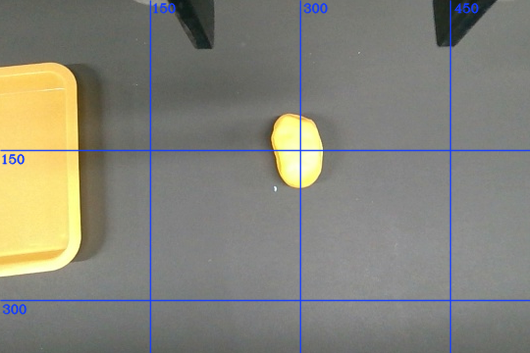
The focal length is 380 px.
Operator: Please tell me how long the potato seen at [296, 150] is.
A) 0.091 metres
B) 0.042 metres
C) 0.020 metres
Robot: A) 0.091 metres
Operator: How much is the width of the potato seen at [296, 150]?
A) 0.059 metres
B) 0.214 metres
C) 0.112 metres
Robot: A) 0.059 metres
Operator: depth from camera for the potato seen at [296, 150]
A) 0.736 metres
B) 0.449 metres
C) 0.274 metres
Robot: B) 0.449 metres
